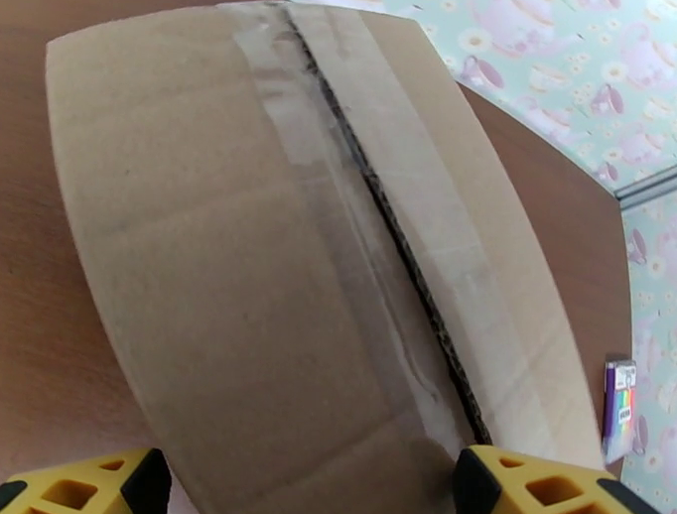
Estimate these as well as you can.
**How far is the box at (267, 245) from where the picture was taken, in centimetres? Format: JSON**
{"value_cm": 9.2}

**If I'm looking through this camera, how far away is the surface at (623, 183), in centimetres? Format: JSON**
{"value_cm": 60.0}

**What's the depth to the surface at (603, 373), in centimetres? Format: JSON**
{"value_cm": 44.2}

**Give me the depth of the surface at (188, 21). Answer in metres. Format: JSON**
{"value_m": 0.098}

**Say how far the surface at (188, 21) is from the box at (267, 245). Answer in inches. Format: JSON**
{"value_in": 2.7}

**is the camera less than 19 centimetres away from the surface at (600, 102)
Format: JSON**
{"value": false}

